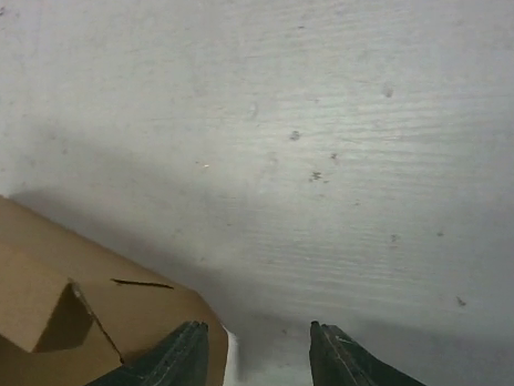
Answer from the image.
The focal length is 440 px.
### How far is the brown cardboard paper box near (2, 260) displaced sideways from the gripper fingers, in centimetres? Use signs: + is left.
7.4

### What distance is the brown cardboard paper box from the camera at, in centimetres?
13.0

